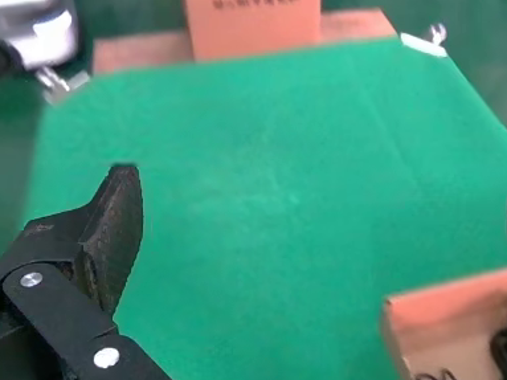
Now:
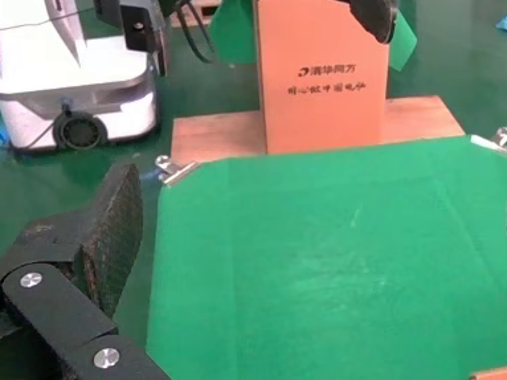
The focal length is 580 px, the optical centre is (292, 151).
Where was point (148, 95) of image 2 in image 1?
[66, 17]
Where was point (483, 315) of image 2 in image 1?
[406, 230]
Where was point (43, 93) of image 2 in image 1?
out of view
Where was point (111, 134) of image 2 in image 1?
[27, 61]
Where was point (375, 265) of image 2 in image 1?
[287, 181]
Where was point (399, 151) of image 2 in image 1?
[320, 56]
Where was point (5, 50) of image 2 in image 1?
out of view
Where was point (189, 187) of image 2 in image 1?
[79, 104]
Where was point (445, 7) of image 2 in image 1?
out of view
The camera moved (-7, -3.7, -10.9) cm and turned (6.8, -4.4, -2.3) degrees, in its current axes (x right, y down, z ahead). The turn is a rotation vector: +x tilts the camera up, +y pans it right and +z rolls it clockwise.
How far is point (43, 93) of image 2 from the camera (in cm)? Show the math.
Match in image 1: out of view, so can't triangulate
Depth by eye: about 214.6 cm
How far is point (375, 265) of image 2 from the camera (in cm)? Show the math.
Match in image 1: (287, 181)
Lens distortion: small
With the camera's turn undone = (287, 181) rotated by (-6.8, 4.4, 2.3) degrees = (329, 252)
Shift in x = 329 - 375 = -46 px
Pixels from centre = 329 - 292 = 37 px
Depth = (focal length * move right - pixels from centre * move ahead) / shift = (580 * (-7) - 37 * (-10.9)) / (-46) = (-4060 - (-403.3)) / (-46) = -3656.7 / (-46) = 79.5 cm
